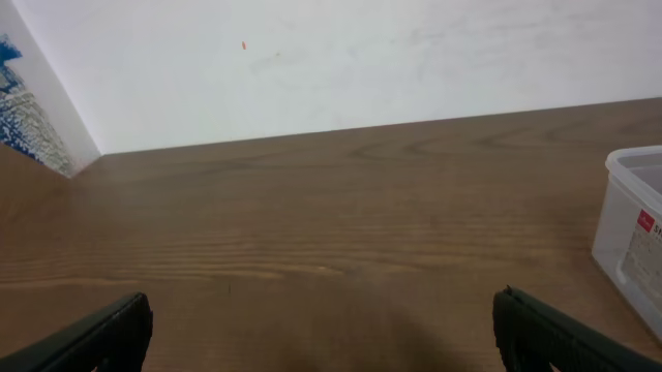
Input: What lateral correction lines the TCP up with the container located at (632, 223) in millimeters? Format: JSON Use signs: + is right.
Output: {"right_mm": 212}
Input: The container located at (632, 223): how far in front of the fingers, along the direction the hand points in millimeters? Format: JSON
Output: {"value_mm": 129}
